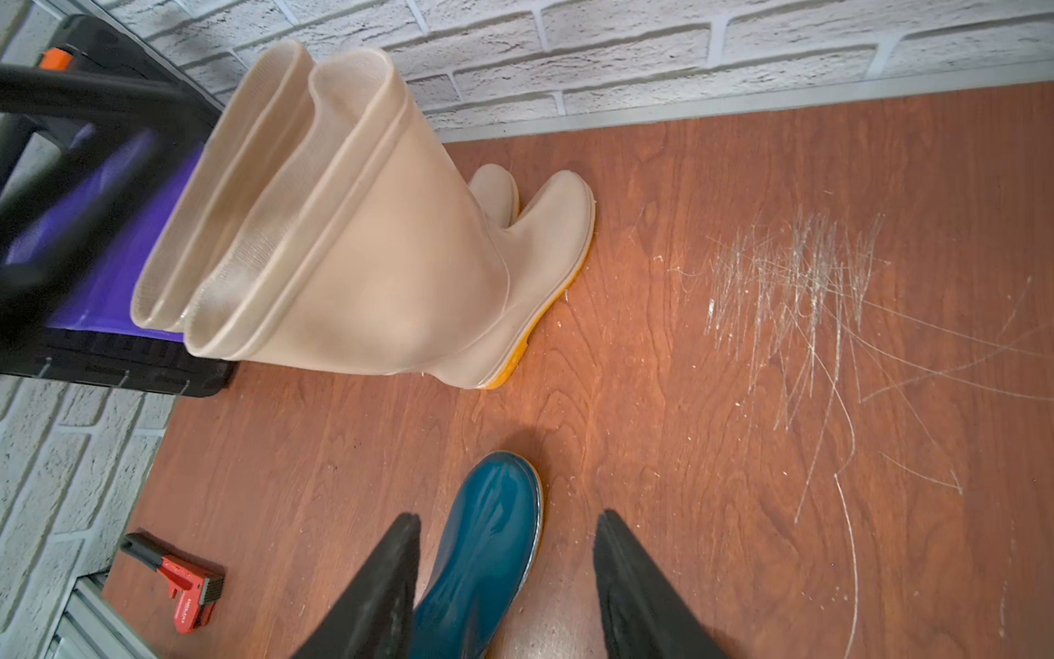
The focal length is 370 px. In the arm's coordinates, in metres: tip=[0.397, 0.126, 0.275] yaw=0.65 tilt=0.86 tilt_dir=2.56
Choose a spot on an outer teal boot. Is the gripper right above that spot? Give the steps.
Outer teal boot: at (492, 534)
Where the gripper would land: (619, 483)
Gap right in the image ~ -0.105 m
Gap up in the image ~ -0.039 m
Image right, in the arm's axes = (cos(yaw), sin(yaw)) = (cos(0.65), sin(0.65)) = (0.796, 0.605)
Image up, in the arm's axes = (-sin(yaw), cos(yaw)) = (-0.605, 0.796)
Move = gap right * image right + gap up * image up = -0.105 * (0.796, 0.605) + (-0.039) * (-0.605, 0.796) = (-0.060, -0.095) m
Target = tip + move = (0.397, 0.126) + (-0.060, -0.095) = (0.337, 0.031) m
Length of the move = sqrt((-0.060)**2 + (-0.095)**2) = 0.112 m
Lined up (within 0.02 m)? 0.112 >= 0.02, so no
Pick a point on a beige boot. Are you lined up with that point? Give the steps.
Beige boot: at (368, 275)
Where the gripper would land: (619, 483)
Gap right in the image ~ -0.101 m
Gap up in the image ~ 0.105 m
Image right, in the arm's axes = (cos(yaw), sin(yaw)) = (cos(0.65), sin(0.65)) = (0.796, 0.605)
Image up, in the arm's axes = (-sin(yaw), cos(yaw)) = (-0.605, 0.796)
Move = gap right * image right + gap up * image up = -0.101 * (0.796, 0.605) + 0.105 * (-0.605, 0.796) = (-0.144, 0.022) m
Target = tip + move = (0.397, 0.126) + (-0.144, 0.022) = (0.253, 0.148) m
Length of the move = sqrt((-0.144)**2 + 0.022**2) = 0.146 m
Lined up (within 0.02 m)? 0.146 >= 0.02, so no
